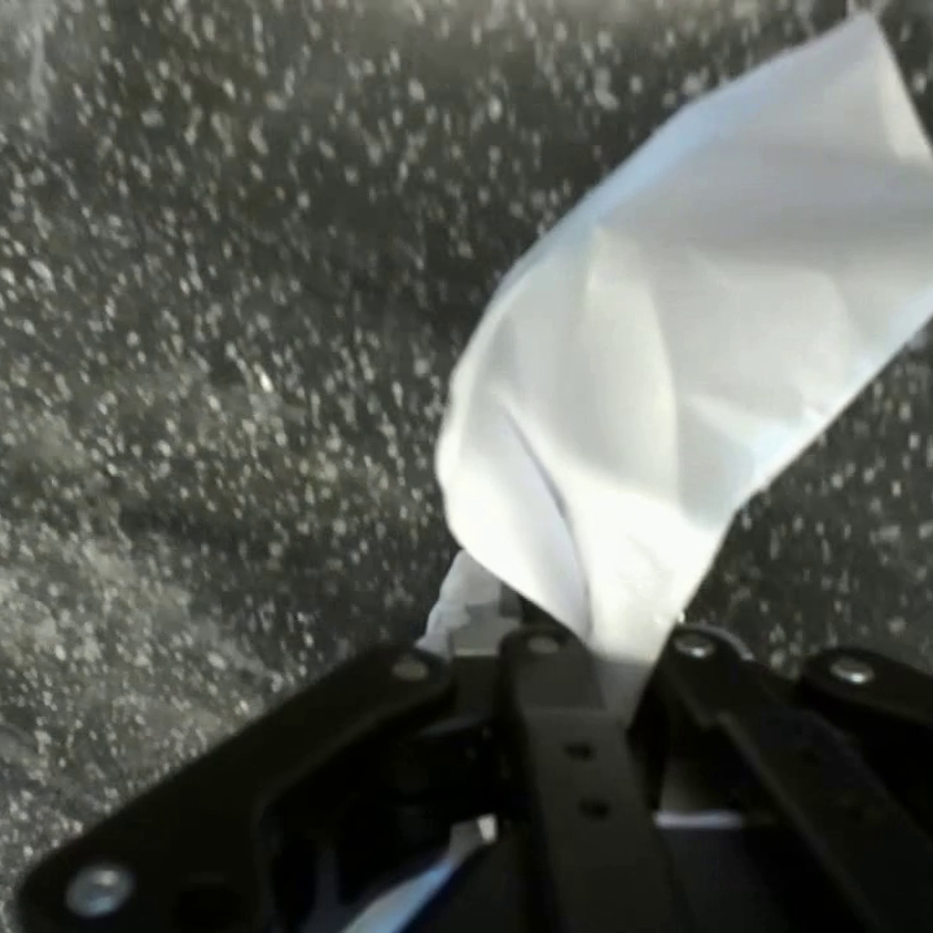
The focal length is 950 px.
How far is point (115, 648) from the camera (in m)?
0.209
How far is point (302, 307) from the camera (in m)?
0.165
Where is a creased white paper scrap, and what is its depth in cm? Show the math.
Position in the image: (697, 338)
Edge pixels: (491, 574), (901, 79)
Apparent span = sqrt((901 - 491)^2 + (574 - 79)^2) = 643 px
Actual span ≈ 8.6 cm
Depth = focal length * actual span / apparent span = 950 * 8.6 / 643 = 12.7 cm
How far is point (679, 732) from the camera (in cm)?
12.4
